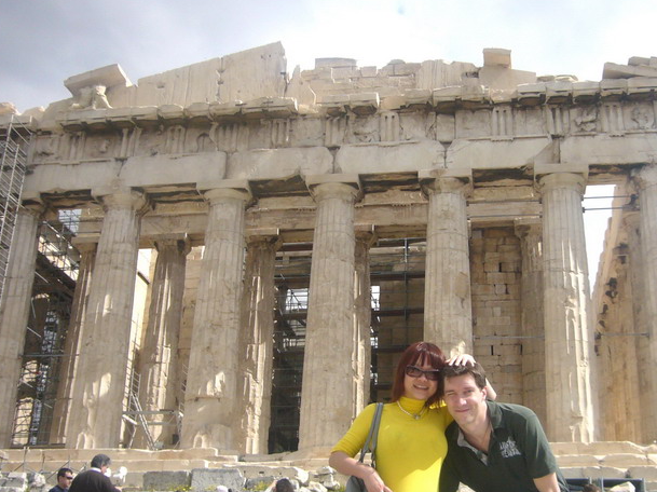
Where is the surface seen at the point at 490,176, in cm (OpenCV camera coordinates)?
(397, -171, 2236)

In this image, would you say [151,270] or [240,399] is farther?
[151,270]

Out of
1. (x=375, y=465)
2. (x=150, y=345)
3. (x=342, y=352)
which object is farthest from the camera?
(x=150, y=345)

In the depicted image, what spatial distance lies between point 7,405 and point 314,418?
760cm

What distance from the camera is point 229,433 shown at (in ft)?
68.9

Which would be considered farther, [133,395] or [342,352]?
[133,395]

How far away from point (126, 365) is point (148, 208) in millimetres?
4311

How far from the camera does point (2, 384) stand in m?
22.5

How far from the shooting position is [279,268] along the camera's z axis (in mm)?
29641

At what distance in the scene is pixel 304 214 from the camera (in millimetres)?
25980

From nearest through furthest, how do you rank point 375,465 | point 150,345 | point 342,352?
point 375,465
point 342,352
point 150,345

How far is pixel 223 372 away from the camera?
2135cm

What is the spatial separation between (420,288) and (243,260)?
757 cm

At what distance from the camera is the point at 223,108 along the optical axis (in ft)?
77.2

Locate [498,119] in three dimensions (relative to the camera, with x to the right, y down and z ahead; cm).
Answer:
(421, -314, 2257)

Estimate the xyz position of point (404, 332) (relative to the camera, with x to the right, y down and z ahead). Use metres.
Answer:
(2.37, 2.73, 28.66)

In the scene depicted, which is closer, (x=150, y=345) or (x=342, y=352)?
(x=342, y=352)

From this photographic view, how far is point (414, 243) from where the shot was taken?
1158 inches

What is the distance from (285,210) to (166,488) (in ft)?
38.2

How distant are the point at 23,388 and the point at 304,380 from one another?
1112cm

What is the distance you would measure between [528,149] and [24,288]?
513 inches

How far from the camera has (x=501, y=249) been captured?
26641mm

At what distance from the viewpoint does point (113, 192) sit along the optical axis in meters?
23.9
